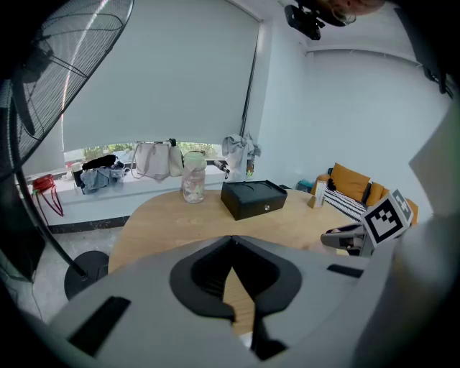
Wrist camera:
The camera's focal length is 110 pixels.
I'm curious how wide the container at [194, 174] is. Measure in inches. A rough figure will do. 3 inches wide.
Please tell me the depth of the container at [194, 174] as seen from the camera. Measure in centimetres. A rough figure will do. It's roughly 35 centimetres from the lens.
